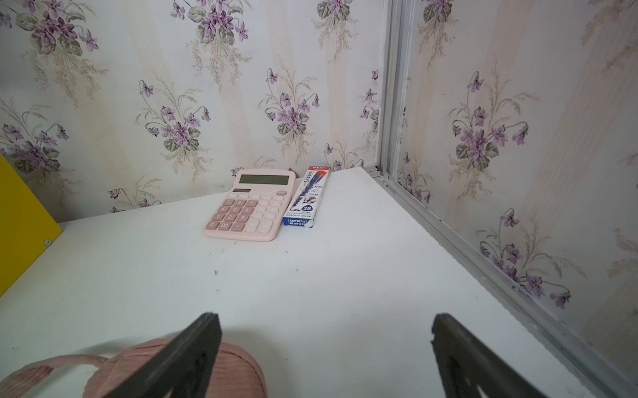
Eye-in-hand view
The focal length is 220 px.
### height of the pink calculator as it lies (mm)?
About 38 mm

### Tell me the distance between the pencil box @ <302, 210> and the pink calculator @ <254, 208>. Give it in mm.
About 81 mm

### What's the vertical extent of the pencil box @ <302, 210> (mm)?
About 15 mm

